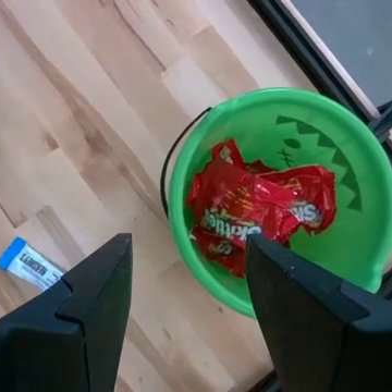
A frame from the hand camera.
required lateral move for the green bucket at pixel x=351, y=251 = Right
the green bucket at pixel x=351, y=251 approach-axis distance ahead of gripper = 0.147 meters
